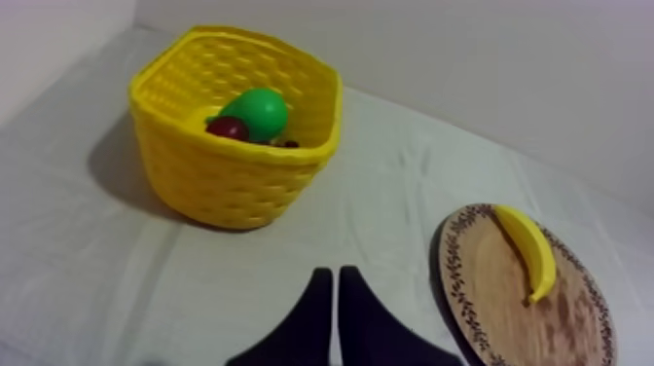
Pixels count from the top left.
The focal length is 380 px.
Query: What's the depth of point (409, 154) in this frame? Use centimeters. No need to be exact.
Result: It's about 53 cm away.
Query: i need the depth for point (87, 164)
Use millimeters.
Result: Roughly 327 mm.
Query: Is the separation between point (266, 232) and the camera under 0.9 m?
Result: Yes
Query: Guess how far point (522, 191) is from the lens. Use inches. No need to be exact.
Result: Somewhere near 22 in.
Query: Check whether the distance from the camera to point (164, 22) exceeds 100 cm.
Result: No
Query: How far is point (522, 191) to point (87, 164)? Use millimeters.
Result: Estimated: 606 mm.
